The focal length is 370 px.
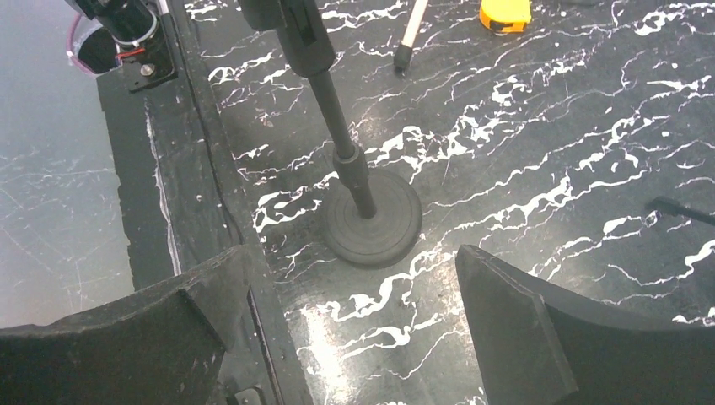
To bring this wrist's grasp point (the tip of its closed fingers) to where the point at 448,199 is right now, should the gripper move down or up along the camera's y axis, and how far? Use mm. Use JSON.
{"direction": "up", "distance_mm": 26}

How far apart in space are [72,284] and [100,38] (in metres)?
0.371

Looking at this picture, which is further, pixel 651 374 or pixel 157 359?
pixel 157 359

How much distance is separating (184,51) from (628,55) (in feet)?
1.871

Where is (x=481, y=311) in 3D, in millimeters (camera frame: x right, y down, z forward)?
(40, 34, 119)

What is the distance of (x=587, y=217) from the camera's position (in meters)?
0.367

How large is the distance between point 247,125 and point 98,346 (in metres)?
0.424

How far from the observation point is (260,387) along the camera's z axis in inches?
13.97

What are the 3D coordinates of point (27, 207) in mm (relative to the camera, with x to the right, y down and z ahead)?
(-418, 2, 457)

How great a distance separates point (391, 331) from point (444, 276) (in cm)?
7.5

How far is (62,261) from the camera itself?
0.425m

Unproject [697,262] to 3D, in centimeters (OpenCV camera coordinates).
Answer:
(32.0, 5.3, 34.0)

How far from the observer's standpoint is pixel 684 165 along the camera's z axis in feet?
1.218

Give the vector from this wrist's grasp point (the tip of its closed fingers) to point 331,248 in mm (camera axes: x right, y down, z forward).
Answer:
(-26, 26, 239)

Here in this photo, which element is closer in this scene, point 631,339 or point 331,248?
point 631,339

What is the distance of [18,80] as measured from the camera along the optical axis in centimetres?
53.5

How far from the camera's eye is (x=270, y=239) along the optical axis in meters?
0.403

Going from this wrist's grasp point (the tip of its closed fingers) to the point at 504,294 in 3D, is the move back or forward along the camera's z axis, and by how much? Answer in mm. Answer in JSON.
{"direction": "back", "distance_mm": 48}

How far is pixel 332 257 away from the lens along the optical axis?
0.387 m

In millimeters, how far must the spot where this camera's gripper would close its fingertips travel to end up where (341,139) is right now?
113

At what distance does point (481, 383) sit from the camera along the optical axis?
33.0 centimetres

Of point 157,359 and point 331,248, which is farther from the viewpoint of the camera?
point 331,248

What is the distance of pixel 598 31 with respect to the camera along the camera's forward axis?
1.431 ft

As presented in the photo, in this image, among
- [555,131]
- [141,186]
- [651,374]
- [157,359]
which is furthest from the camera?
[141,186]

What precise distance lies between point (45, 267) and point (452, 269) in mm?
468

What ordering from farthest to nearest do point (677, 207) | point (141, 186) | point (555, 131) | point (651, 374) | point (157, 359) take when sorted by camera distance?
point (141, 186), point (555, 131), point (677, 207), point (157, 359), point (651, 374)

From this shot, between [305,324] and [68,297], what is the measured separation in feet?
0.914
